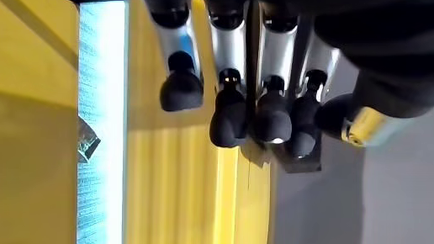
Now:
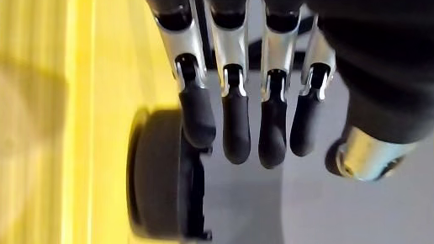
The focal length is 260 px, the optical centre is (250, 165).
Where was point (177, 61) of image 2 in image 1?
moved
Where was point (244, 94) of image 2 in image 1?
moved
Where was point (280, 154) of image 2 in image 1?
moved
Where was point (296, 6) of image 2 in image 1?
on the gripper
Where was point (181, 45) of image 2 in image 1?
moved
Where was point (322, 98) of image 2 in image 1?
moved
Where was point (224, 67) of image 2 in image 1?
moved
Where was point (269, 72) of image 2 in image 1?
moved
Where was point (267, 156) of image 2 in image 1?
moved
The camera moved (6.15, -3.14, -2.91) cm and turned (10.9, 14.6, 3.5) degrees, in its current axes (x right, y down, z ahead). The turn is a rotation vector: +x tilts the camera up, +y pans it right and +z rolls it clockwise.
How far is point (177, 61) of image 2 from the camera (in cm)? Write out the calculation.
In image 1: it moved, so can't triangulate
Depth by eye ~ 12.3 cm
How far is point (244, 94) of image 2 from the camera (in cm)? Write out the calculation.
In image 1: it moved, so can't triangulate
Depth by eye ~ 13.7 cm
